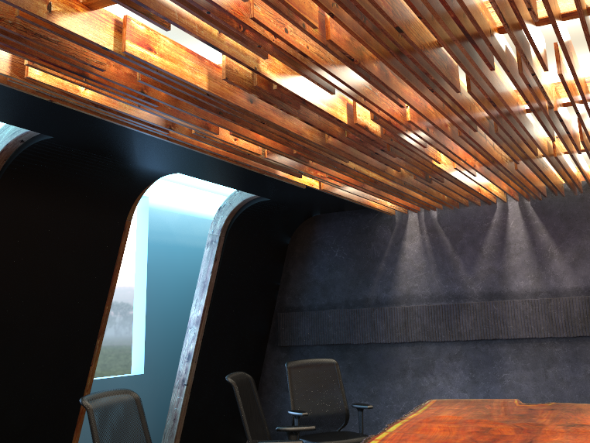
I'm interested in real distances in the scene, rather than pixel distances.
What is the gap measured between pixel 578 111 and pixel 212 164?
330cm

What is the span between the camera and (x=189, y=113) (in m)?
4.47

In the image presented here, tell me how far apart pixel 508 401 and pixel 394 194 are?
251 centimetres

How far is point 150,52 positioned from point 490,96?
2.18 metres

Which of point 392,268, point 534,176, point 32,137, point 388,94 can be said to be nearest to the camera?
point 388,94

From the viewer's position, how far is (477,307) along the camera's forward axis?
27.6 feet

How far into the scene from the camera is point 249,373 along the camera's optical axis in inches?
375

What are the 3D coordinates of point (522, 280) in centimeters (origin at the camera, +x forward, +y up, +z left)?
(821, -72, -275)

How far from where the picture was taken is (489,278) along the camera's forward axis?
27.6 feet

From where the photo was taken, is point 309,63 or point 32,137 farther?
point 32,137

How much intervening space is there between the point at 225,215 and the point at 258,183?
125 cm

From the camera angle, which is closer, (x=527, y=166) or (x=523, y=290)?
(x=527, y=166)

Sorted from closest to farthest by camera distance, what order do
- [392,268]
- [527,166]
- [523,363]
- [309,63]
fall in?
[309,63] < [527,166] < [523,363] < [392,268]

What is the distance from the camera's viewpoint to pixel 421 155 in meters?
5.83

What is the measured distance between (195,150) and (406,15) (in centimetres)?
254

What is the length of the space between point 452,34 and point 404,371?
620cm

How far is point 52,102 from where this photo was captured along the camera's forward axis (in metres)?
4.57

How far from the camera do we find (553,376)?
312 inches

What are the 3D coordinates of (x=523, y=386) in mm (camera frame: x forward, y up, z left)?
(8076, -1929, -2686)

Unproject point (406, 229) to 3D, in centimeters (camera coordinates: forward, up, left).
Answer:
(899, -11, -148)

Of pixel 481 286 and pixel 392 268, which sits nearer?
pixel 481 286

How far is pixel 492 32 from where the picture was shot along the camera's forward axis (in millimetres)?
3510

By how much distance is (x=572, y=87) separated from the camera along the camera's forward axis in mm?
4437
